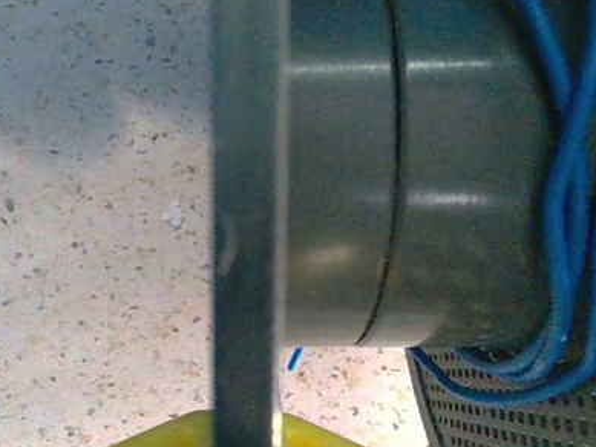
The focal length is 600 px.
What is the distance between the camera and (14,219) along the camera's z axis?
0.220 metres

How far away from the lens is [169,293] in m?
0.228

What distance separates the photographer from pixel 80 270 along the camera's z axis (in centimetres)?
22.2

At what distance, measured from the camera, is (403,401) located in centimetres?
24.0

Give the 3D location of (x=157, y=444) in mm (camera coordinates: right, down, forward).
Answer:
(-19, 29, 77)

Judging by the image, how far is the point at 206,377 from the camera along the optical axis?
227 millimetres

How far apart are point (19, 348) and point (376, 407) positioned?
0.460ft

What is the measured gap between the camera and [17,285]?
0.218 metres

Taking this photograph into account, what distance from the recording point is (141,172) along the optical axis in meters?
0.230

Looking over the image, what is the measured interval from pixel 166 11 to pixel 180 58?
2.1 cm

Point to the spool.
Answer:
[412, 153]

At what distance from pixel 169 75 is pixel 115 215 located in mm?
60

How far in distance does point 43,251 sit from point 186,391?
0.077 meters

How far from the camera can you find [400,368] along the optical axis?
0.241 metres

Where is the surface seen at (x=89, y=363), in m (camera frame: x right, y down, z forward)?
(-0.080, 0.054, 0.220)
